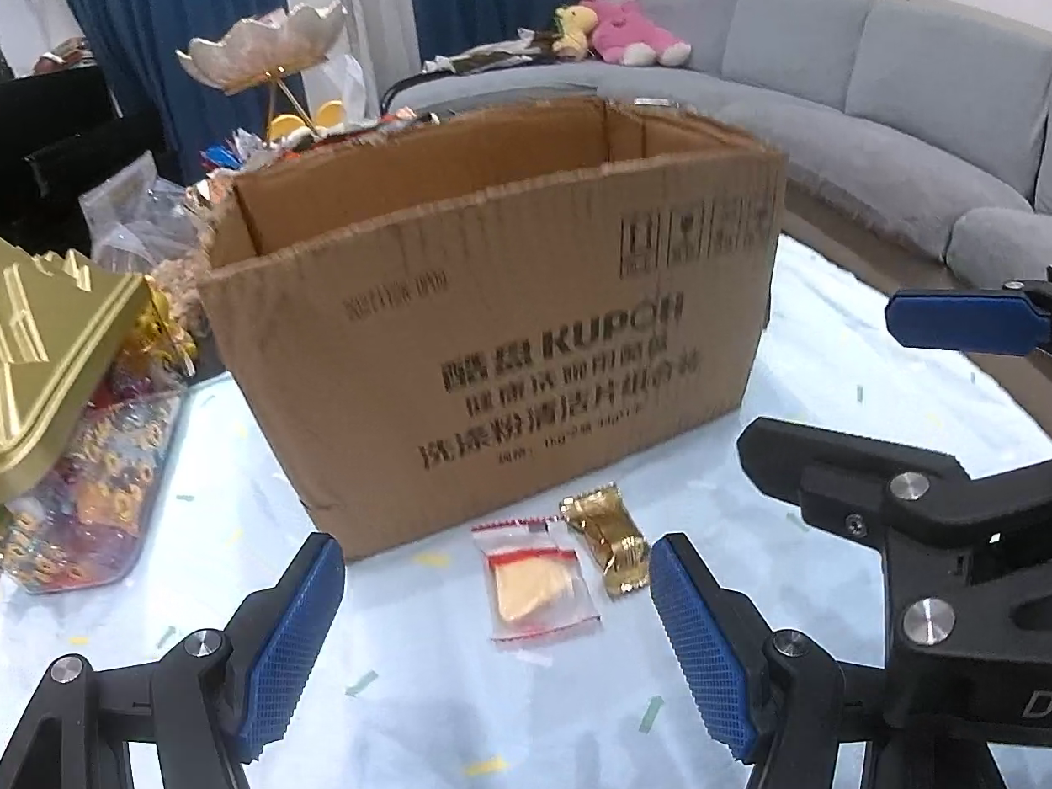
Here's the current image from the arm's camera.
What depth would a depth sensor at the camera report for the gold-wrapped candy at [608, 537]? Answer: 0.211 meters
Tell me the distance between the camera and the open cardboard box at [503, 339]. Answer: 0.179 meters
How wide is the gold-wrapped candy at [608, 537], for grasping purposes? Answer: 0.022 meters
